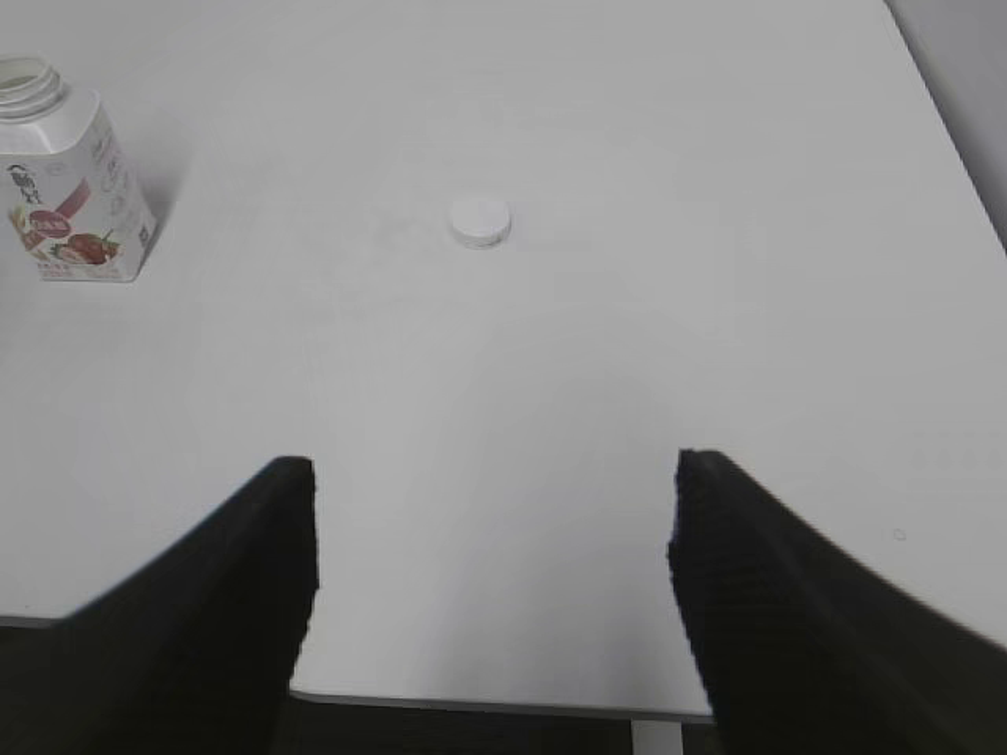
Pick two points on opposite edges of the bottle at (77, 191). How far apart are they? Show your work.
Physical span ≈ 11.0 cm
Edges: (77, 88), (77, 279)
Span in the image = 279 − 88 = 191 px
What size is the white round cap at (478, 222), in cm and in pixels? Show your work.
Physical span ≈ 3.8 cm
Edges: (450, 222), (510, 222)
Span in the image = 510 − 450 = 60 px
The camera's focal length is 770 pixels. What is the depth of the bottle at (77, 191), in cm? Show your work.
Distance from the camera = focal length × physical span / span in the image = 770 × 11.0 / 191 = 44.3 cm
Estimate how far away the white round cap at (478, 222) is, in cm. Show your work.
Distance from the camera = focal length × physical span / span in the image = 770 × 3.8 / 60 = 48.8 cm
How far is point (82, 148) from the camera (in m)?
0.40
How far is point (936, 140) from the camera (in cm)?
54.8
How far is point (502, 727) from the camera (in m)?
0.34
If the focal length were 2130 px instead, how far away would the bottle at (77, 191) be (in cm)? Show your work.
Distance from the camera = focal length × physical span / span in the image = 2130 × 11.0 / 191 = 122.7 cm
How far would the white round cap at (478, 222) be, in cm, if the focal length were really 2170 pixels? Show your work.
Distance from the camera = focal length × physical span / span in the image = 2170 × 3.8 / 60 = 137.4 cm
